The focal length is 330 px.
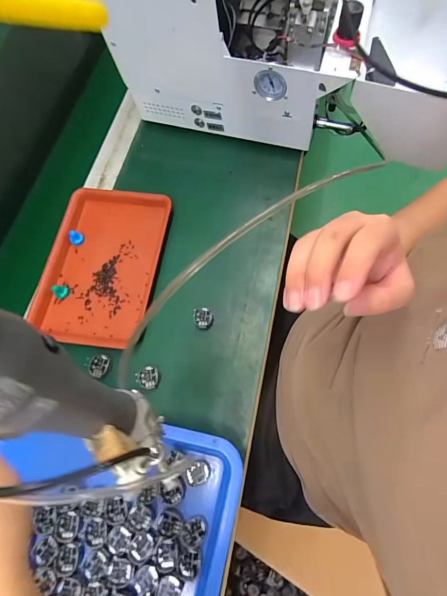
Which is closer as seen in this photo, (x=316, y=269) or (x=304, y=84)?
(x=316, y=269)

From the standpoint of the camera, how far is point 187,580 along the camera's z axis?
14.89 inches

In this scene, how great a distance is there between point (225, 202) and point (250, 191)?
46 mm

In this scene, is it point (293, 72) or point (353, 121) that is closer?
point (293, 72)

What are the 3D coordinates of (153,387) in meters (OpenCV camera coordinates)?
(-0.084, 0.111, 0.444)

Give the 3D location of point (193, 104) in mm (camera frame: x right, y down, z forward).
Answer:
(-43, -303, 495)

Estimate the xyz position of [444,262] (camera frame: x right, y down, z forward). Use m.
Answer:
(0.186, -0.031, 0.251)

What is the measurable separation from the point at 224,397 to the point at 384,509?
8.78 inches

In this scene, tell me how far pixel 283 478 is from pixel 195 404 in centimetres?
19.3

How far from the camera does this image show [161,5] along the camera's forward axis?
0.365 metres

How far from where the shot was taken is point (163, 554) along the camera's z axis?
387 mm

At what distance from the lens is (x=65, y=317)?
0.492 m

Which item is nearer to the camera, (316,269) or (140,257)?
(316,269)

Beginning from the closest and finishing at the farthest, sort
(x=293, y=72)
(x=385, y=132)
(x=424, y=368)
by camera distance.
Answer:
(x=424, y=368) < (x=293, y=72) < (x=385, y=132)

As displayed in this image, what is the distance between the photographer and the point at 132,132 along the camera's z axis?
600 millimetres

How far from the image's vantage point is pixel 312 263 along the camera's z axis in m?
0.214

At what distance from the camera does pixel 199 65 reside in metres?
0.424

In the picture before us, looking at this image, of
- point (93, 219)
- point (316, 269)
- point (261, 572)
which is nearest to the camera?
point (316, 269)

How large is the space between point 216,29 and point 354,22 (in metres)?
0.167

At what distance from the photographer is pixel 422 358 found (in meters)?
0.240

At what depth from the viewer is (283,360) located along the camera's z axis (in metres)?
0.465

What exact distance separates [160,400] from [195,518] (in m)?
0.135

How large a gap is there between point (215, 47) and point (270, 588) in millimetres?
1188
